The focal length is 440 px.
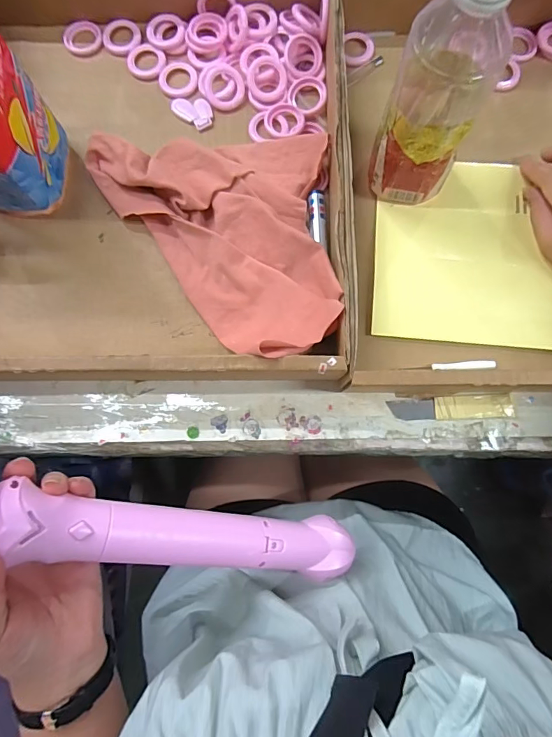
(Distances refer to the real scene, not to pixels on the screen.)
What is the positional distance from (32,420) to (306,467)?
371 mm

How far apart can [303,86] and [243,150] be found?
0.089m

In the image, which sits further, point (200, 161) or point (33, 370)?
point (200, 161)

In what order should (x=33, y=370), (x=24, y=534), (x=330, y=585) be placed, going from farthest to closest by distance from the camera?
1. (x=330, y=585)
2. (x=33, y=370)
3. (x=24, y=534)

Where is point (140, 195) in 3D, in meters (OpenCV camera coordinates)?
(-0.121, -0.153, 0.388)

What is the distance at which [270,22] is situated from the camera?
418mm

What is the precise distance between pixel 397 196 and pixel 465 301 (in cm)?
11.1

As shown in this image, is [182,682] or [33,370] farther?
[33,370]

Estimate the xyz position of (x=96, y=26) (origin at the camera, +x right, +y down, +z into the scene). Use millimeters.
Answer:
(-177, -338, 433)

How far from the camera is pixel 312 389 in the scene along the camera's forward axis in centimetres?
38.1

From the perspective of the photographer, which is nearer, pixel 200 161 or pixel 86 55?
pixel 200 161

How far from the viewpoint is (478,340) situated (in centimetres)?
37.6

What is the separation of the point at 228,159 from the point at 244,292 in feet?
0.408

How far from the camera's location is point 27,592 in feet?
0.860

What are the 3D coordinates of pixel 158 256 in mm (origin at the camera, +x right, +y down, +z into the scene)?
(-105, -100, 393)

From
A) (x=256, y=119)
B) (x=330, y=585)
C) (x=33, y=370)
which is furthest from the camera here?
(x=256, y=119)

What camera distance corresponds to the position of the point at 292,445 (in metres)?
0.373

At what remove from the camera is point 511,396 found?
372mm

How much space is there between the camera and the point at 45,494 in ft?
0.839

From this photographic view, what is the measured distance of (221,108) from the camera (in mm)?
420

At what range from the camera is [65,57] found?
43.3 cm

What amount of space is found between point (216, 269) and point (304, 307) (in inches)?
3.35

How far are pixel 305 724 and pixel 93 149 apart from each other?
1.504 ft
